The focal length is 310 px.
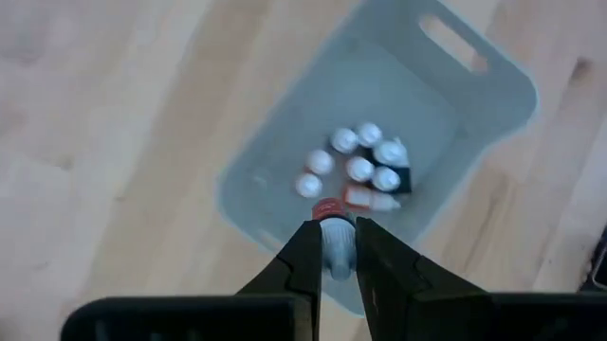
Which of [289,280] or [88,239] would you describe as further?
[88,239]

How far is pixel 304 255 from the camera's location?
0.076m

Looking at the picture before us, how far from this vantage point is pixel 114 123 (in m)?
0.257

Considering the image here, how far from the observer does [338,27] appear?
0.896ft

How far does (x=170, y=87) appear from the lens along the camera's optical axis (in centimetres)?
26.1

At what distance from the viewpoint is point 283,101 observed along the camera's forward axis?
268 millimetres

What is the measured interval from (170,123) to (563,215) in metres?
0.373

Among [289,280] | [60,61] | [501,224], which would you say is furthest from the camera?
[501,224]

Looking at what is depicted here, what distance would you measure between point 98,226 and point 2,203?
3.03 inches

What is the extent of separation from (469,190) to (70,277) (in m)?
0.355

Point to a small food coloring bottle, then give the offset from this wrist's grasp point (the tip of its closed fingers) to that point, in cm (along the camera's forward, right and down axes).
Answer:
(334, 255), offset (-1.0, -0.1, 0.7)

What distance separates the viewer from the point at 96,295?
25.4 cm

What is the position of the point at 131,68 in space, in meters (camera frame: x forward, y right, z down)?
(0.258, -0.148, -0.089)

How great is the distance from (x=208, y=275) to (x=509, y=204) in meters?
0.282

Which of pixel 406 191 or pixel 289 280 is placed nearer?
pixel 289 280

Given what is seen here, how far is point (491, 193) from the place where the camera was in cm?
28.4

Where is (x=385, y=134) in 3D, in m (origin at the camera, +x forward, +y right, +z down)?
(0.274, 0.071, -0.035)

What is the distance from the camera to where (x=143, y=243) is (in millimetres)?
258
